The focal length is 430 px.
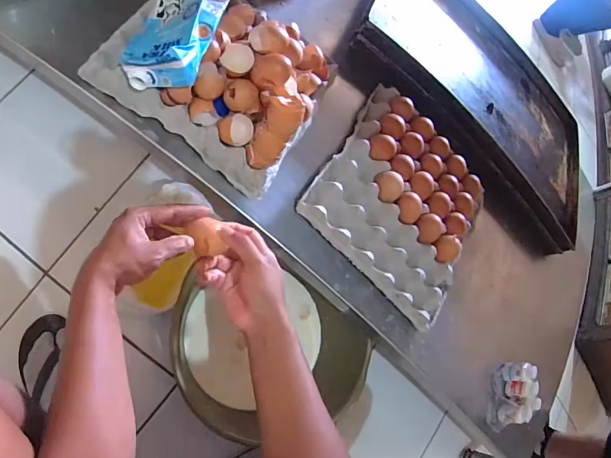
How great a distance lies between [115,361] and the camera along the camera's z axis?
0.378 meters

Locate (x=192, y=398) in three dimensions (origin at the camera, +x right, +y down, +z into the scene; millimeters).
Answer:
(-152, 248, 579)

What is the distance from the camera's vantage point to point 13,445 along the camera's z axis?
0.260m

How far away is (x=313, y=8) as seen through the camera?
0.950 meters

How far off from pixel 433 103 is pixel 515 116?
32.6 centimetres

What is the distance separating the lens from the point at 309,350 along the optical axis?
80.0 centimetres

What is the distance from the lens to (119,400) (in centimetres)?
36.1

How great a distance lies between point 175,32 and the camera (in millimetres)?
514

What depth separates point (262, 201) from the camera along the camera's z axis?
609mm

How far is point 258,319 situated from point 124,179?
0.417 meters

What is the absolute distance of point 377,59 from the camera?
0.765 meters

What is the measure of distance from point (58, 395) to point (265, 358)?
224mm

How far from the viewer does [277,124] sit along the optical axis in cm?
53.1

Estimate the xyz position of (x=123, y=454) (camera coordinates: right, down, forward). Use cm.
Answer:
(-15.4, 21.4, 33.5)

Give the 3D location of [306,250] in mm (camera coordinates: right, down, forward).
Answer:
(2, 31, 637)
